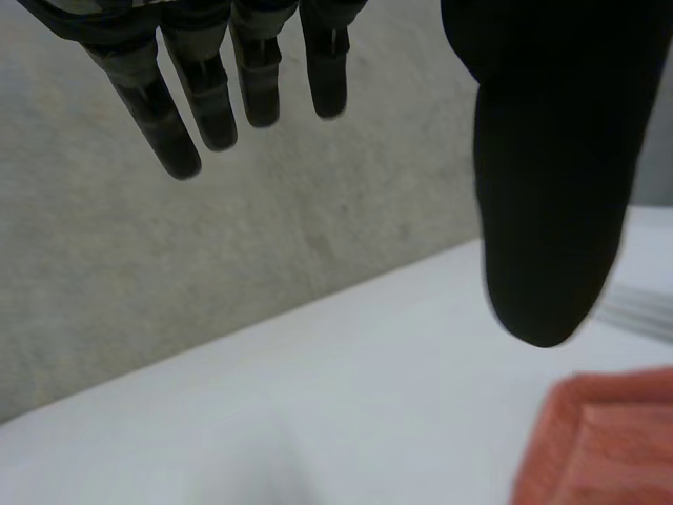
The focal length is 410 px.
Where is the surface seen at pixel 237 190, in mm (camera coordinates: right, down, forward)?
(-173, -112, 710)

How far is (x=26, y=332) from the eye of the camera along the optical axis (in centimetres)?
63.0

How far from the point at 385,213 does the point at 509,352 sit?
1.310ft

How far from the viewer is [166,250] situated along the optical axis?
0.684 metres

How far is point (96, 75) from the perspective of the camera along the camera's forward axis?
0.610 metres

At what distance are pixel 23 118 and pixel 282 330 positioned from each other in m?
0.496

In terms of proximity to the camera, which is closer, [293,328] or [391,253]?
[293,328]

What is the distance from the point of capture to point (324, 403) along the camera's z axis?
0.485m

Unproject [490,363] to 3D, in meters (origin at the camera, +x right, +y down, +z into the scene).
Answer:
(0.179, 0.126, 0.482)

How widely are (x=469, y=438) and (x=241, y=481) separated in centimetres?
22.2

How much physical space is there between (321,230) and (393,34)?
0.392 m

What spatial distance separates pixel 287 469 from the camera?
397 millimetres

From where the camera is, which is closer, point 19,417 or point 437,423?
point 437,423

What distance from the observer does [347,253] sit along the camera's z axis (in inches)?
31.60

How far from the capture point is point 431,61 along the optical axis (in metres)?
0.803

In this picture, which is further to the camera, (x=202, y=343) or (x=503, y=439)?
(x=202, y=343)

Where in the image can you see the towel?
(606,441)

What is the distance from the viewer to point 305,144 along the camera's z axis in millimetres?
740
